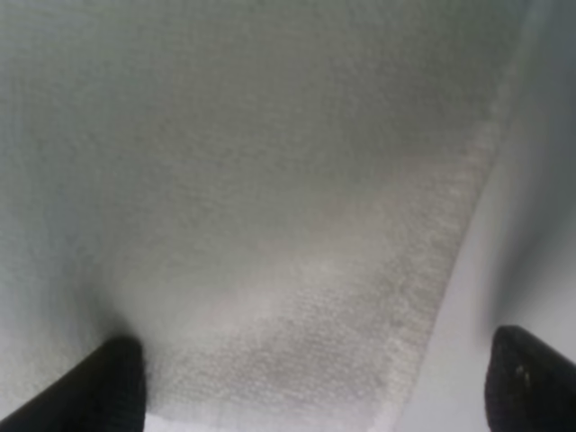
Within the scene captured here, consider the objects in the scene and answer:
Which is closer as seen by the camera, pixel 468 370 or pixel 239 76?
pixel 239 76

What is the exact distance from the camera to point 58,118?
9.9 centimetres

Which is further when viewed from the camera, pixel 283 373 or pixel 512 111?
pixel 283 373

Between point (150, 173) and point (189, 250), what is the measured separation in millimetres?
18

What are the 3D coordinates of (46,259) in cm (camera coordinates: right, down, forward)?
(-4.8, 0.9, 11.0)

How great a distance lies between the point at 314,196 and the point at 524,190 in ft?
0.137

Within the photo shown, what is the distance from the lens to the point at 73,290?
0.371 feet

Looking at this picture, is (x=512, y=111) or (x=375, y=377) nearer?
(x=512, y=111)

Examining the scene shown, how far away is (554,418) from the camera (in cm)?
8.7

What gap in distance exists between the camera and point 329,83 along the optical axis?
0.325ft

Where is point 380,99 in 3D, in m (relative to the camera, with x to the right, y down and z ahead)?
(0.017, -0.021, 0.101)

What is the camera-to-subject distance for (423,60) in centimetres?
9.8

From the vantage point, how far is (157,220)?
0.355 ft

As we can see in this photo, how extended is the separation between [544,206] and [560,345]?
3.5 centimetres

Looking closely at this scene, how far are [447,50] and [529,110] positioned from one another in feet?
0.065

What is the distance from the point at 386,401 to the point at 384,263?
0.037 metres

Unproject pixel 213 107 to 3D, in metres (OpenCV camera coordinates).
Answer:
(-0.013, -0.019, 0.100)

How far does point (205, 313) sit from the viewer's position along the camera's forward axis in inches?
4.61

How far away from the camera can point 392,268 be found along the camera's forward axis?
11.5cm

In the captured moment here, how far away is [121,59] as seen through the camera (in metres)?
0.096
